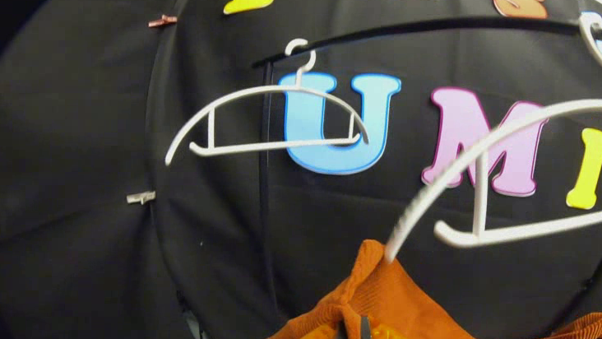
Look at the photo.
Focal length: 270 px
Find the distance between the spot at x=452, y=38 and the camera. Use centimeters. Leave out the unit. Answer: 56
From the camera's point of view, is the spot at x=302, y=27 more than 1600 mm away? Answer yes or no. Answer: No
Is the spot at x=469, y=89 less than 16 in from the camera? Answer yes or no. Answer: No
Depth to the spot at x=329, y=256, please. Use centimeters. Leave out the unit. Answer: 74
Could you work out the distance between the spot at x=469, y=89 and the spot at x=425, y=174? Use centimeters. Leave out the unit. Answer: 30
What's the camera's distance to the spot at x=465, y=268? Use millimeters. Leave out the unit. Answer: 592
